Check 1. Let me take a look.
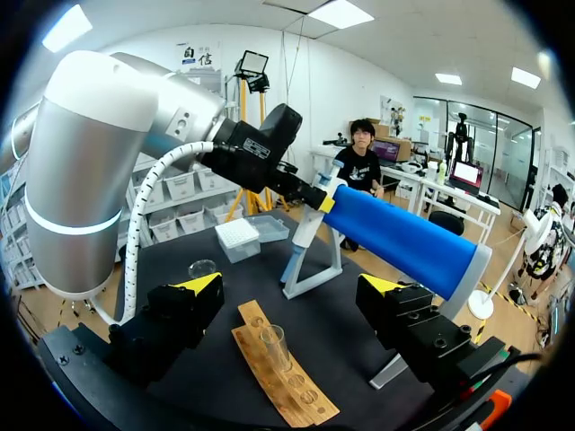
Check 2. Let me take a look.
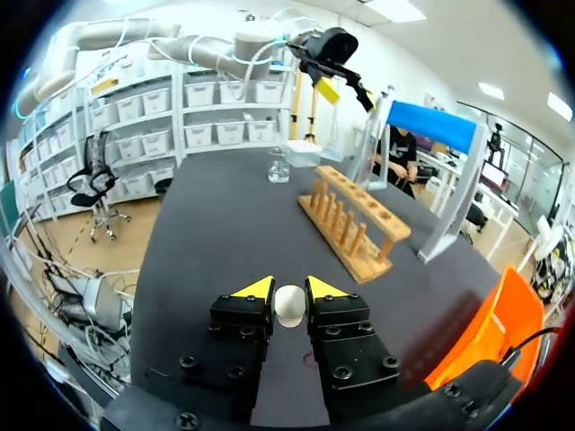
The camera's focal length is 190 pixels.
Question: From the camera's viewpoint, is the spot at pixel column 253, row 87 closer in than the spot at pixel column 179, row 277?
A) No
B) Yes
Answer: A

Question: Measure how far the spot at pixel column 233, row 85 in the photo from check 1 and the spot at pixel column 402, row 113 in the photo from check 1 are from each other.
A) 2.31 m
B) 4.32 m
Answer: B

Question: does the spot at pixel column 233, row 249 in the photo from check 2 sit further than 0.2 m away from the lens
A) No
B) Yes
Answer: B

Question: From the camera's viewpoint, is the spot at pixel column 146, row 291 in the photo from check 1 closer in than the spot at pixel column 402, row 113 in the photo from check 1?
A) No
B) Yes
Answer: B

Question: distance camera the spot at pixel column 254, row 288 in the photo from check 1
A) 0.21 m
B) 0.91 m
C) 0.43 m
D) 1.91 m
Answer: C

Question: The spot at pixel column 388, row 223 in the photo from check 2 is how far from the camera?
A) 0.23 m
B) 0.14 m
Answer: A

